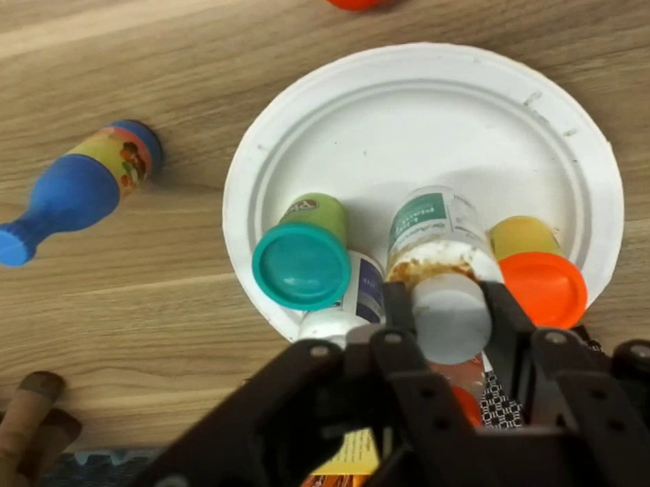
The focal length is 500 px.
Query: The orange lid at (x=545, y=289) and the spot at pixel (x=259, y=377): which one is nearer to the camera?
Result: It's the spot at pixel (x=259, y=377).
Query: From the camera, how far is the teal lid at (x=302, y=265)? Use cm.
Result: 25.7 cm.
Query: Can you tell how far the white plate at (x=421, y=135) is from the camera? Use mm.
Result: Approximately 265 mm.
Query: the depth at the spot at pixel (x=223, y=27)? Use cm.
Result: Around 25.3 cm.
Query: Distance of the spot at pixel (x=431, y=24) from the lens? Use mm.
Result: The depth is 239 mm.
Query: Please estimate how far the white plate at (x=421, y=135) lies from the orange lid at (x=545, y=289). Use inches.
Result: Just about 4.0 in.
